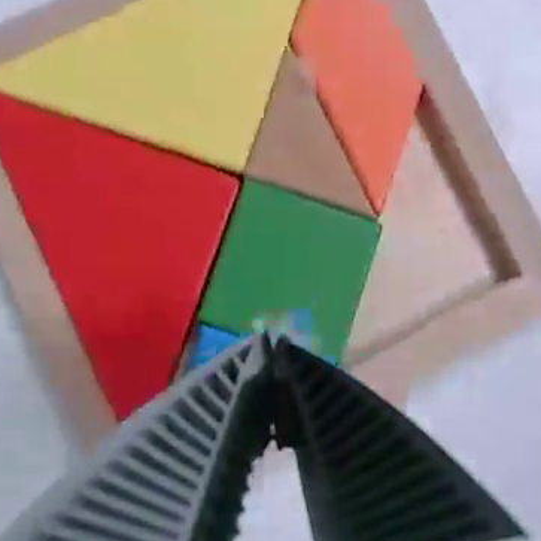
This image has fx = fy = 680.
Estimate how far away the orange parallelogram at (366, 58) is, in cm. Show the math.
Actual span ≈ 2.5 cm
Opposite edges: (314, 84), (405, 39)
Span in pixels = √((405 − 314)² + (84 − 39)²) = 102 px
Distance = focal length × actual span ÷ span in pixels = 680 × 2.5 ÷ 102 = 16.7 cm
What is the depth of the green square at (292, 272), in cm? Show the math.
Actual span ≈ 3.4 cm
Opposite edges: (221, 249), (362, 295)
Span in pixels = √((362 − 221)² + (295 − 249)²) = 148 px
Distance = focal length × actual span ÷ span in pixels = 680 × 3.4 ÷ 148 = 15.6 cm
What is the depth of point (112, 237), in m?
0.15
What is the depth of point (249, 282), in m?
0.15
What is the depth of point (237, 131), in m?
0.16
